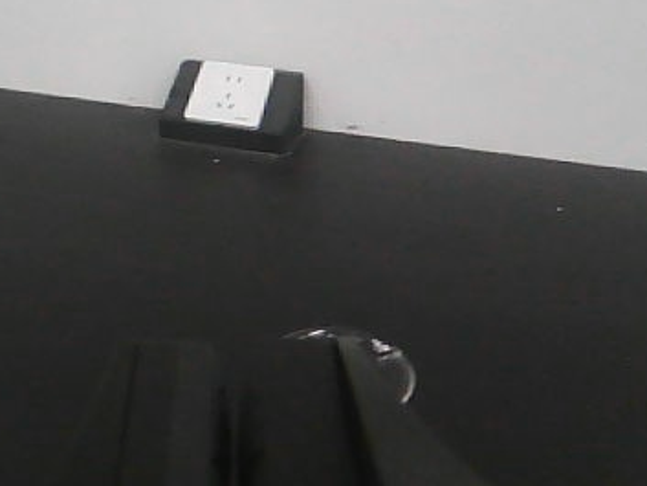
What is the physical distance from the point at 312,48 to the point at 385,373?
517 millimetres

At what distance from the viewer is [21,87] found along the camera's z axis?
105.0 centimetres

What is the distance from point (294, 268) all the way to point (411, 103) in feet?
1.040

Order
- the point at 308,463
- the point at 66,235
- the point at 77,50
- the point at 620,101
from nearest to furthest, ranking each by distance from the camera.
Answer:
the point at 308,463 < the point at 66,235 < the point at 620,101 < the point at 77,50

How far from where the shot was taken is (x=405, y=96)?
3.161ft

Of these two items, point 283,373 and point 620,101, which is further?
point 620,101

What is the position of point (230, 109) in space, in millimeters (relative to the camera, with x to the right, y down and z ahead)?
(-98, -141, 939)

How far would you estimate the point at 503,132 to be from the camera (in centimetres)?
96.1

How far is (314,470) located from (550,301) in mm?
645

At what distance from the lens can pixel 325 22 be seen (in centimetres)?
94.3

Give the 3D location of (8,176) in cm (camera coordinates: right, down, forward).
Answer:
(-30.0, -6.2, 83.8)

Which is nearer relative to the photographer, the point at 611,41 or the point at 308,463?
the point at 308,463

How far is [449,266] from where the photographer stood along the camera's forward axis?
0.746m

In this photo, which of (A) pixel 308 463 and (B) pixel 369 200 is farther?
(B) pixel 369 200

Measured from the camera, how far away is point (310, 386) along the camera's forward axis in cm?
10.3

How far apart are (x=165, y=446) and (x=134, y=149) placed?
84.9 cm

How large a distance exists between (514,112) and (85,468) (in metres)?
0.898

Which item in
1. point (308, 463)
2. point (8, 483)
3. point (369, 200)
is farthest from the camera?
point (369, 200)

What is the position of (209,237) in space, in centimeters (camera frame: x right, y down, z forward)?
(-9.6, -0.4, 76.0)

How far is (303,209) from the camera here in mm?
818

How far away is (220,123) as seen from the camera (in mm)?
929

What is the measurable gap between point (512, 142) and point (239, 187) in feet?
0.989

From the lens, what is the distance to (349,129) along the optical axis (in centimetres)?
99.3
